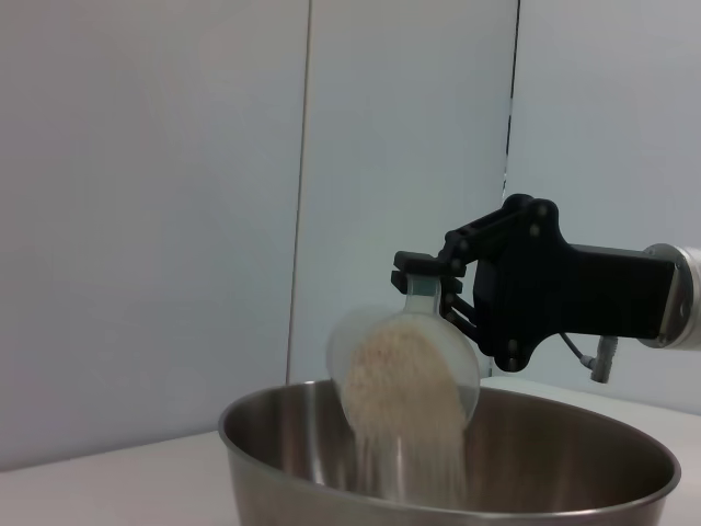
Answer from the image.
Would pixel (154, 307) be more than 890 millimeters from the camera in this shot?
No
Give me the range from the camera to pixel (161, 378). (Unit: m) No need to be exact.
Around 0.57 meters.
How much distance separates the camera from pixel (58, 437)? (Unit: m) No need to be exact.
Estimated at 0.51 meters.
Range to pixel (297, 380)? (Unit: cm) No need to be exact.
The camera is 68 centimeters from pixel (297, 380).
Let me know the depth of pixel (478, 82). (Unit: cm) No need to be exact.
I'd estimate 87 centimeters.
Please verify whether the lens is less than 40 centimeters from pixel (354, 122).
No
